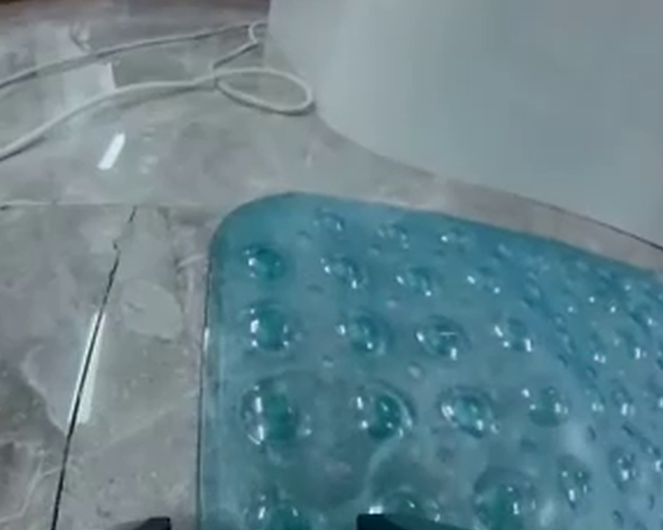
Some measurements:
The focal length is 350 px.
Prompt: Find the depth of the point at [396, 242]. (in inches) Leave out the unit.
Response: 8.7

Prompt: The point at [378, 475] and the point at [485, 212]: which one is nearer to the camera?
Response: point at [378, 475]

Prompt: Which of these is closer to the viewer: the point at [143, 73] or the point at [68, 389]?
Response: point at [68, 389]

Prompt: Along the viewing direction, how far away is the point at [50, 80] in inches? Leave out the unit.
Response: 13.1

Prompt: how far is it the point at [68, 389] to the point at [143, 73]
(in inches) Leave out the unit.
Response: 16.4

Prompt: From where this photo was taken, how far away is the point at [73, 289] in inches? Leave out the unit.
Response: 5.4

